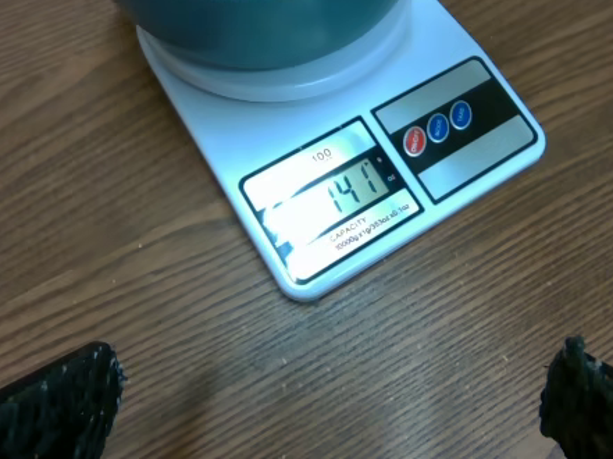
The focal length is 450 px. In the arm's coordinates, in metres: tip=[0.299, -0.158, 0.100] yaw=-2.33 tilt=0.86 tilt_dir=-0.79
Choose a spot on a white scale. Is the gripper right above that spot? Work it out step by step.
White scale: at (359, 141)
Going straight down, the gripper lands at: (331, 386)
Error right in the image ~ 0.011 m
Error up in the image ~ 0.109 m
Image right, in the arm's axes = (cos(yaw), sin(yaw)) = (cos(-2.33), sin(-2.33)) = (-0.688, -0.725)
Image up, in the arm's axes = (-sin(yaw), cos(yaw)) = (0.725, -0.688)
Move = error right * image right + error up * image up = 0.011 * (-0.688, -0.725) + 0.109 * (0.725, -0.688) = (0.071, -0.083) m
Goal = tip + move = (0.299, -0.158) + (0.071, -0.083) = (0.370, -0.241) m
Distance to move = sqrt(0.071**2 + (-0.083)**2) = 0.109 m
Lined up (within 0.02 m)? 0.109 >= 0.02, so no
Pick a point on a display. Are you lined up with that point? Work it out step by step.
Display: at (300, 217)
Going straight down, the gripper lands at: (331, 386)
Error right in the image ~ -0.014 m
Error up in the image ~ 0.070 m
Image right, in the arm's axes = (cos(yaw), sin(yaw)) = (cos(-2.33), sin(-2.33)) = (-0.688, -0.725)
Image up, in the arm's axes = (-sin(yaw), cos(yaw)) = (0.725, -0.688)
Move = error right * image right + error up * image up = -0.014 * (-0.688, -0.725) + 0.070 * (0.725, -0.688) = (0.060, -0.038) m
Goal = tip + move = (0.299, -0.158) + (0.060, -0.038) = (0.359, -0.196) m
Distance to move = sqrt(0.060**2 + (-0.038)**2) = 0.071 m
Lined up (within 0.02 m)? 0.071 >= 0.02, so no
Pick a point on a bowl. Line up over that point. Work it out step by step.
Bowl: at (263, 28)
Going straight down, the gripper lands at: (331, 386)
Error right in the image ~ -0.027 m
Error up in the image ~ 0.115 m
Image right, in the arm's axes = (cos(yaw), sin(yaw)) = (cos(-2.33), sin(-2.33)) = (-0.688, -0.725)
Image up, in the arm's axes = (-sin(yaw), cos(yaw)) = (0.725, -0.688)
Move = error right * image right + error up * image up = -0.027 * (-0.688, -0.725) + 0.115 * (0.725, -0.688) = (0.102, -0.060) m
Goal = tip + move = (0.299, -0.158) + (0.102, -0.060) = (0.401, -0.218) m
Distance to move = sqrt(0.102**2 + (-0.060)**2) = 0.118 m
Lined up before moving (within 0.02 m)? 0.118 >= 0.02, so no
